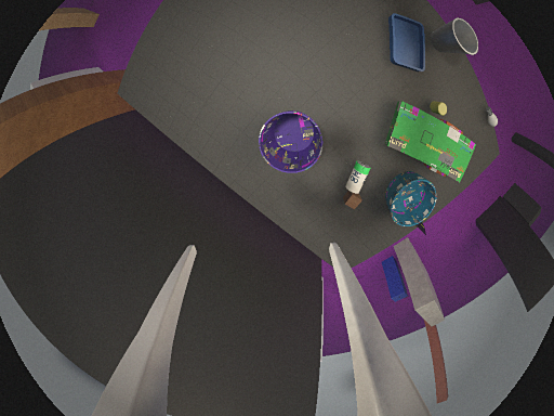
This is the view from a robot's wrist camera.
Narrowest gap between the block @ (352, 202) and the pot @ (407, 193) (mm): 64
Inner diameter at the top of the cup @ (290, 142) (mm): 96
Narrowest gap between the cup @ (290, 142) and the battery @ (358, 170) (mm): 93
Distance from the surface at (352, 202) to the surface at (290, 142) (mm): 183
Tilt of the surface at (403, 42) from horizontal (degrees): 0
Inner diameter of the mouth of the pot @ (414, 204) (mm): 118
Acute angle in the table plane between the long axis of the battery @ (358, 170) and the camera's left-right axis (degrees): 77
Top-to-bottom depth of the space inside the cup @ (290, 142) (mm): 87
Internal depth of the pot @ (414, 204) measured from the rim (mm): 51
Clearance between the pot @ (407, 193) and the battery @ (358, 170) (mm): 69
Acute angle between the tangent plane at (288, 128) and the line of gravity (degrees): 90
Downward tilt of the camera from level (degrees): 55
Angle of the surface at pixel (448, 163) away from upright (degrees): 77
